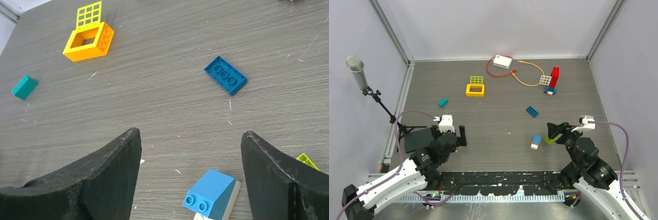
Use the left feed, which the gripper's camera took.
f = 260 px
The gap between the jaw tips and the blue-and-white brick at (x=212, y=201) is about 13 centimetres.
